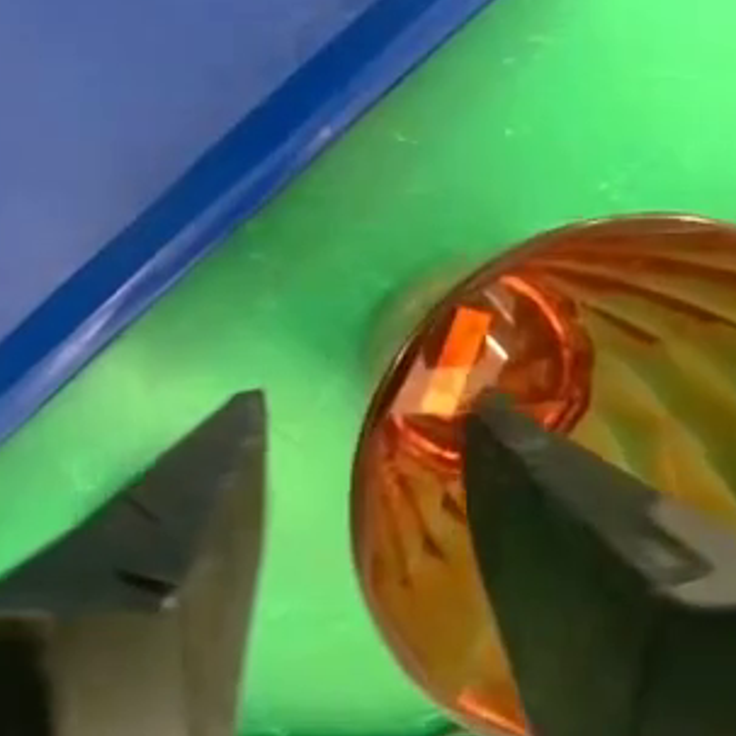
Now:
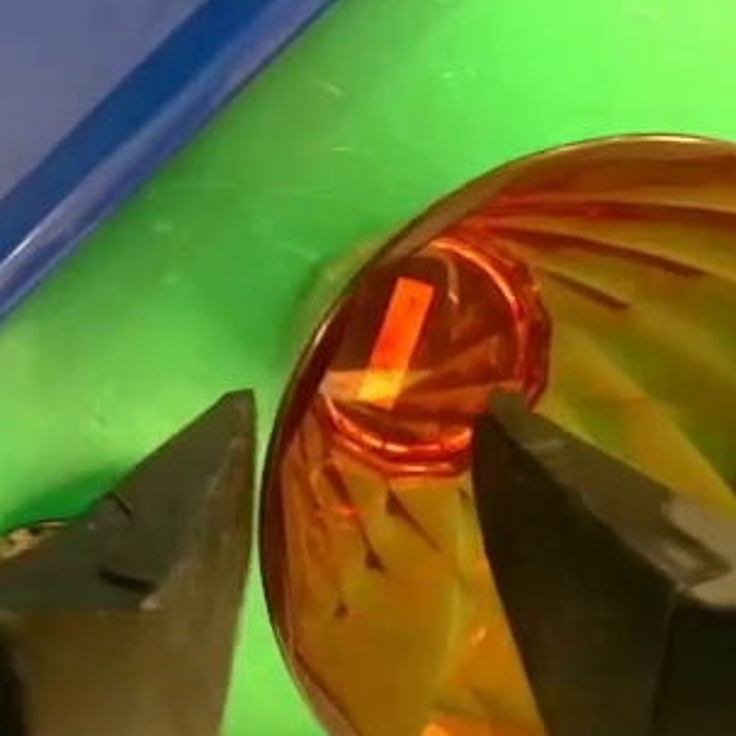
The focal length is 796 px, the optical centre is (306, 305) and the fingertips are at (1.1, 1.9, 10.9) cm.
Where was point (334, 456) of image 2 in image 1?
[398, 459]
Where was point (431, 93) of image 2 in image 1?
[493, 146]
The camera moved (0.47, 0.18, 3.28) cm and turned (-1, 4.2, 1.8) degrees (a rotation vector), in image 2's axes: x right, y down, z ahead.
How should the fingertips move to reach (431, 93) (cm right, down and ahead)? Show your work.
Match in image 1: (493, 146)
Lens distortion: small
With the camera's turn undone = (493, 146) rotated by (1, -4.2, -1.8) degrees = (428, 129)
Shift in y = 129 − 93 = 36 px
Pixels from centre = 129 − 305 = -176 px
Depth = (focal length × move down − pixels from centre × move ahead) / shift = (796 × 0.18 − (-176) × 3.28) / 36 = (143.28 − (-577.28)) / 36 = 720.56 / 36 = 20.0 cm
Right of the camera = (x − centre x) × depth / focal length = (431 − 306) × 20.0 / 796 = 3.1 cm
Down from the camera = (y − centre y) × depth / focal length = (93 − 305) × 20.0 / 796 = -5.3 cm
From the fingertips = (right, down, depth) − fingertips = (3.1, -5.3, 20.0) − (1.1, 1.9, 10.9) = (2.0, -7.2, 9.1) cm
Between the fingers? no
